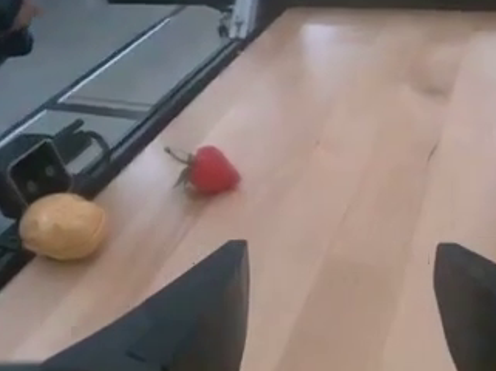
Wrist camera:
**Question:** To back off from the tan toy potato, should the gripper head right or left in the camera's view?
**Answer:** right

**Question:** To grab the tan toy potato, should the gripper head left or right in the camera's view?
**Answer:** left

